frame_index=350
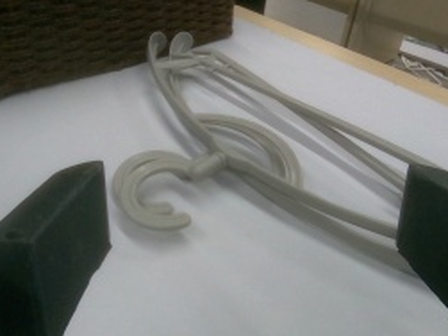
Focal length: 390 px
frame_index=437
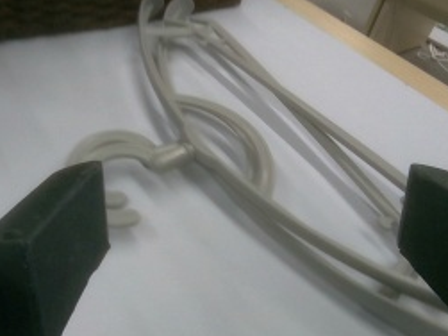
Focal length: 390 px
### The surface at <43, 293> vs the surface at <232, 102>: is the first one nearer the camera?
yes

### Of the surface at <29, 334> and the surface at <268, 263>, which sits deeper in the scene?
I'd go with the surface at <268, 263>.

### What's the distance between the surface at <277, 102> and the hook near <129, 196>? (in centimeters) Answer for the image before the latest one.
That's roughly 20.2 cm.

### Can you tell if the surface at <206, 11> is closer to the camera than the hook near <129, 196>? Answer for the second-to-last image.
no

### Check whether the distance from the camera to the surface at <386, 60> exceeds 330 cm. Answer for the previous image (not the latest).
no

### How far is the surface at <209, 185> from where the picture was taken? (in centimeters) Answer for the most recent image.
It's about 27.4 cm away.

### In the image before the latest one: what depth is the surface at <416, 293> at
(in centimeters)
Depth: 23.9 cm.

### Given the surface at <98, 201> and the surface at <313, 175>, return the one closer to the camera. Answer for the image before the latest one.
The surface at <98, 201> is closer.

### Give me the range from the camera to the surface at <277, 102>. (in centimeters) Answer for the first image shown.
It's 40.8 cm away.

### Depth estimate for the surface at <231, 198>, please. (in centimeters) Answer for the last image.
Approximately 26.6 cm.

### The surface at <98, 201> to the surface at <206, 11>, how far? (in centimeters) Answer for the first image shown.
I'd say 44.9 cm.

